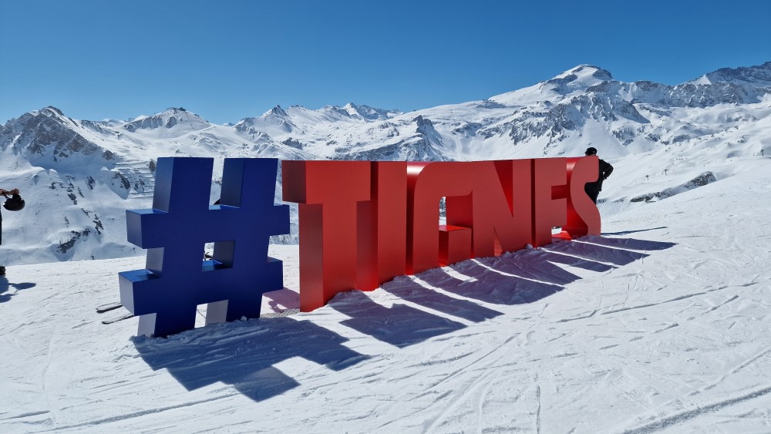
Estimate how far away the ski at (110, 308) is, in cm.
628.1
